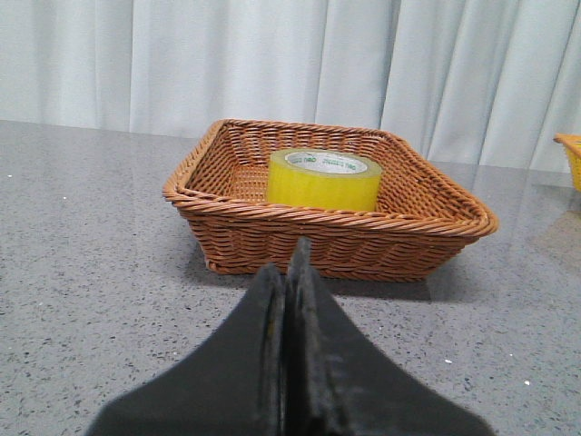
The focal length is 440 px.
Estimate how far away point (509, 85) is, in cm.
76.2
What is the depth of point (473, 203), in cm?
35.0
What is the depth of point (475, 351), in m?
0.280
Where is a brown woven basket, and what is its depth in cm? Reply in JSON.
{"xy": [227, 211], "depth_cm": 28.7}
